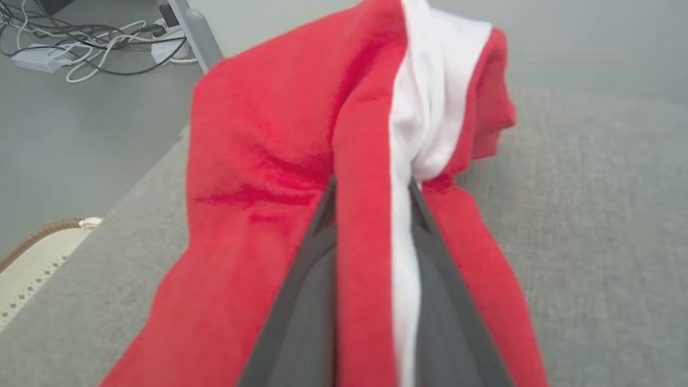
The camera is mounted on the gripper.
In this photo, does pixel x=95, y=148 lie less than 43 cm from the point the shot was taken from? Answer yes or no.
No.

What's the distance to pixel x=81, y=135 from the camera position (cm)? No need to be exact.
Roughly 92 cm.

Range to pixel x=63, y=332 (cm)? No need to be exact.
Roughly 17 cm.

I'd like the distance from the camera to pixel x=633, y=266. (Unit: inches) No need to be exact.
Roughly 5 in.

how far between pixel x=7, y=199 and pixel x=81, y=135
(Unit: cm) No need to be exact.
Roughly 20 cm.

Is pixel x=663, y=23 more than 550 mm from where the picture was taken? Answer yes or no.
No.

